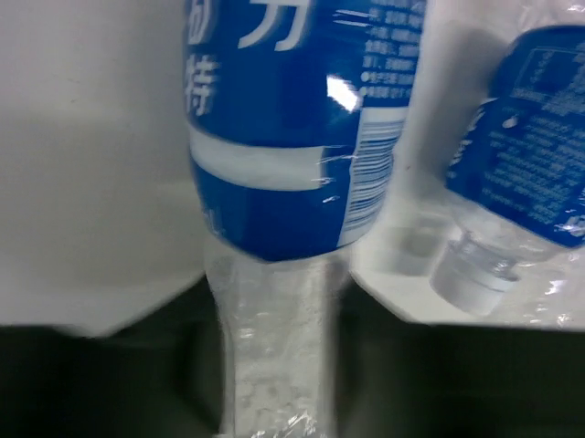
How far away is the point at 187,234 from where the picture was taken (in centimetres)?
14.4

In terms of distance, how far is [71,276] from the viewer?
0.442 feet

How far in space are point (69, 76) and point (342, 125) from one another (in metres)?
0.091

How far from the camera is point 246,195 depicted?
0.271 ft

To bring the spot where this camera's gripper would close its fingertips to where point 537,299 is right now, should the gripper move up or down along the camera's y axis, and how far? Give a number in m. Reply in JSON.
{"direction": "down", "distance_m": 0.037}

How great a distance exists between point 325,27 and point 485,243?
12.1 centimetres

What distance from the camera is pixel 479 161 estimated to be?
0.142 metres

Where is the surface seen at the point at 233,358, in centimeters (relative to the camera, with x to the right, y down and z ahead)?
(-1.7, 3.7, 9.7)

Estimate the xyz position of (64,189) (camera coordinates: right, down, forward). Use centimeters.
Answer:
(-8.0, -1.2, 12.3)

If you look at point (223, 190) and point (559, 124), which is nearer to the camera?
point (223, 190)

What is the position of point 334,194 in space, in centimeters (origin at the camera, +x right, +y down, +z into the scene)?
(0.9, -0.7, 8.6)

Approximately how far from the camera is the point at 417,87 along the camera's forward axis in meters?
0.154

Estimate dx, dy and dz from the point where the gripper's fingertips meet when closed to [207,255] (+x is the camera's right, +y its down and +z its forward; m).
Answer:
(-0.031, -0.003, 0.001)

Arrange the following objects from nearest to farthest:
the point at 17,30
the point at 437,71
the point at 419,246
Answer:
the point at 17,30
the point at 437,71
the point at 419,246

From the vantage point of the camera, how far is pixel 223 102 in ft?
0.251

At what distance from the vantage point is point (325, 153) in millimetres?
82

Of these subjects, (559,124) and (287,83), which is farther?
(559,124)

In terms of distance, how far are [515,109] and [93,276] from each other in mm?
172

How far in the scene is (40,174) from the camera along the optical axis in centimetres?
11.9

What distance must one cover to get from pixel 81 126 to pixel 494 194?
0.151 meters

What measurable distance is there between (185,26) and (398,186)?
11.1 cm

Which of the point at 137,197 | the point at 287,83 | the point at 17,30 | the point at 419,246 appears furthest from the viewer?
the point at 419,246

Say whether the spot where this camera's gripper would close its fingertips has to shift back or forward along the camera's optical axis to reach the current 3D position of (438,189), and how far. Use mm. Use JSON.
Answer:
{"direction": "forward", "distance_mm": 30}

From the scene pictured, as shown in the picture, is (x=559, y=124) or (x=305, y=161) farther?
(x=559, y=124)

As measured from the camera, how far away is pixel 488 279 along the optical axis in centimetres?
15.7

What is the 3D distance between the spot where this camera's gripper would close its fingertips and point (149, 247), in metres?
0.053

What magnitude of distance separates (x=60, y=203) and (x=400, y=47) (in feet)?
0.392
